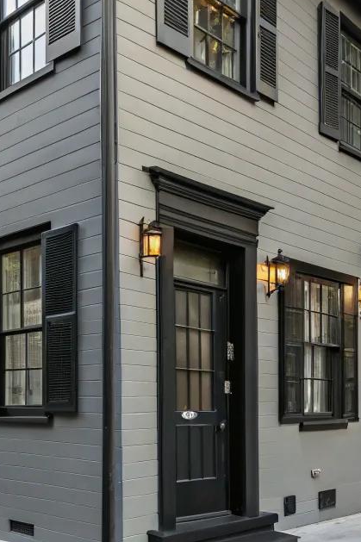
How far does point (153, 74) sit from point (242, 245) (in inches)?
80.1

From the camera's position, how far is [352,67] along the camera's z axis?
1090 centimetres

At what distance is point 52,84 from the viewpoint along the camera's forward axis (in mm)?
7090

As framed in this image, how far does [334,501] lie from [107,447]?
4.16 meters

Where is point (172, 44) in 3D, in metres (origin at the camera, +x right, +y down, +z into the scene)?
(-0.06, -2.01, 7.03)

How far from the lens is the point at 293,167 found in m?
9.12

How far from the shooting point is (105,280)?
21.1 ft

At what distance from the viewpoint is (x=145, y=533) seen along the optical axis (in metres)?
6.70

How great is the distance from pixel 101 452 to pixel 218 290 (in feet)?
7.06

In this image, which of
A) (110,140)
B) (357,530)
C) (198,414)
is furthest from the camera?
(357,530)

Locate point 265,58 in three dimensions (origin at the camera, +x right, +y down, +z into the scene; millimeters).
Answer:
(911, -2267, 8510)

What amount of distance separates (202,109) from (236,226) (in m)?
1.19

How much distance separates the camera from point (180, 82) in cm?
720

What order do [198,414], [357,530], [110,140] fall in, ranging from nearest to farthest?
1. [110,140]
2. [198,414]
3. [357,530]

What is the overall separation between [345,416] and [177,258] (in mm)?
3733

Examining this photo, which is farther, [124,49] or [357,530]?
[357,530]

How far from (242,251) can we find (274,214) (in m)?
0.80

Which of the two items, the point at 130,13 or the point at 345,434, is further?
the point at 345,434

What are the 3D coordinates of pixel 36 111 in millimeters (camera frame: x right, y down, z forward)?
(-1333, -1475, 7300)

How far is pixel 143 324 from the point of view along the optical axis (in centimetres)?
669

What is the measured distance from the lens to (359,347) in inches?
419

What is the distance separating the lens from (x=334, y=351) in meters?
10.1

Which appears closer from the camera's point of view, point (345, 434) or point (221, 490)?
point (221, 490)
